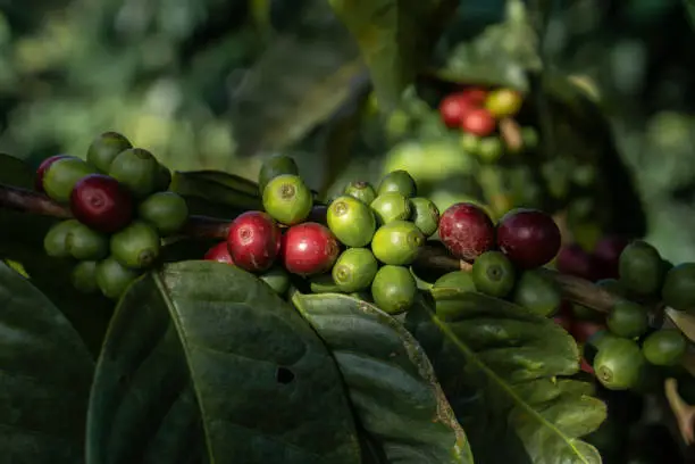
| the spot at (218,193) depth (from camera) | 42.3 cm |
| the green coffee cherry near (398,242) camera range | 37.8 cm |
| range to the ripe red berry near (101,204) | 36.8 cm |
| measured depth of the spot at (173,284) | 36.9 cm |
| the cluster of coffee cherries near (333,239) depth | 38.5 cm |
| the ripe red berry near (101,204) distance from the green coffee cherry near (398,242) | 7.6 cm |
